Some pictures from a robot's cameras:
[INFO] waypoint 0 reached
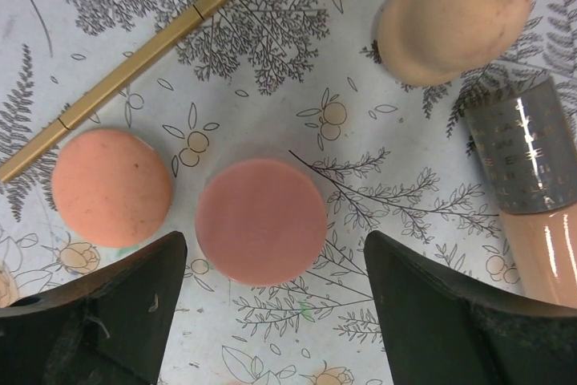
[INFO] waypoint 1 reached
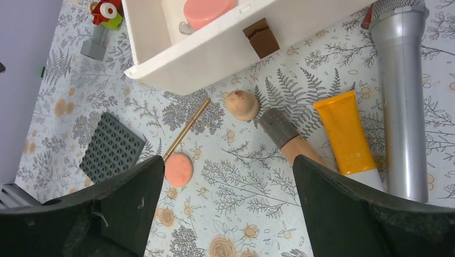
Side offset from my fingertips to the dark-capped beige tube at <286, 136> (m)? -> 0.067 meters to the right
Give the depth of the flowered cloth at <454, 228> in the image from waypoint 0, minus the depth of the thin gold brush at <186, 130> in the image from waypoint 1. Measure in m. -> -0.209 meters
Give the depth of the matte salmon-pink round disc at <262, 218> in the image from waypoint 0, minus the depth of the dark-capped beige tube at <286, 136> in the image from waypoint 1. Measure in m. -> -0.128 meters
